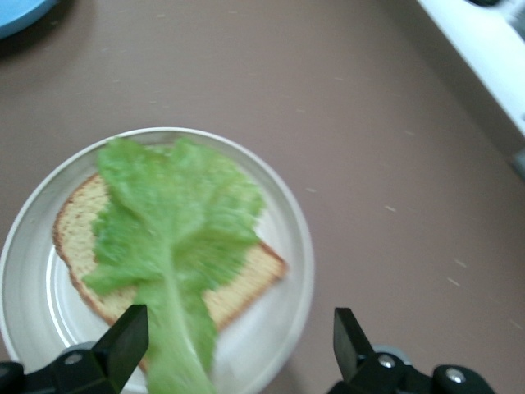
Prompt: Depth reading at the bread?
Response: The bread sits about 20.7cm away.

Prompt: Report the horizontal and vertical correction that brings the gripper in line with the bread.
Response: Correction is 11.4cm left and 2.8cm up.

